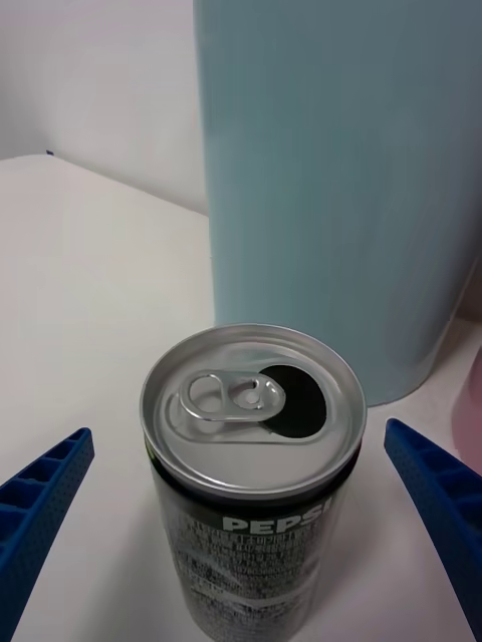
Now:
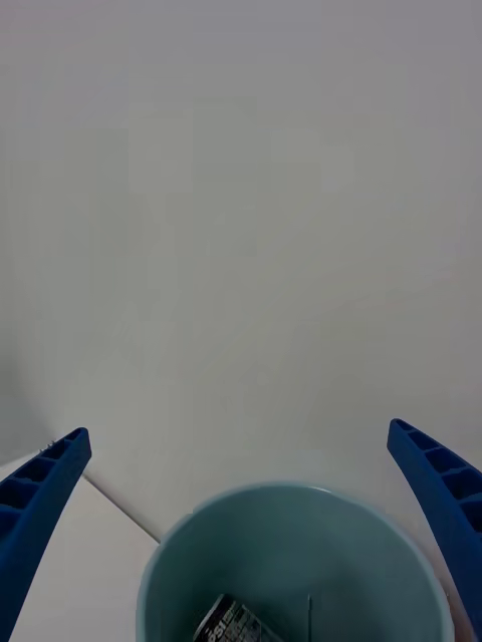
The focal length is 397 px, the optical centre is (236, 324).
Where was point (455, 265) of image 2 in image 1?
out of view
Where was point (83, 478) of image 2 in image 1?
[83, 170]
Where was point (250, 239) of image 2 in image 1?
out of view
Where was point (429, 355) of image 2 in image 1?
out of view
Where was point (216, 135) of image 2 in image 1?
out of view
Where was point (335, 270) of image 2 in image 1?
out of view
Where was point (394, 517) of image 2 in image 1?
out of view
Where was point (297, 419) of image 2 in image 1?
out of view
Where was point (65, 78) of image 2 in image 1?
out of view
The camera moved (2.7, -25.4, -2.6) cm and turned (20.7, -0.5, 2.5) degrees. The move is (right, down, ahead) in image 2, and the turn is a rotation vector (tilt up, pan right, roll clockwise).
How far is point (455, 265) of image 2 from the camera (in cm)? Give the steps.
Match in image 1: out of view, so can't triangulate
Estimated depth ≈ 20.3 cm
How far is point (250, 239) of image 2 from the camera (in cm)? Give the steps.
Match in image 1: out of view, so can't triangulate
Estimated depth ≈ 29.5 cm
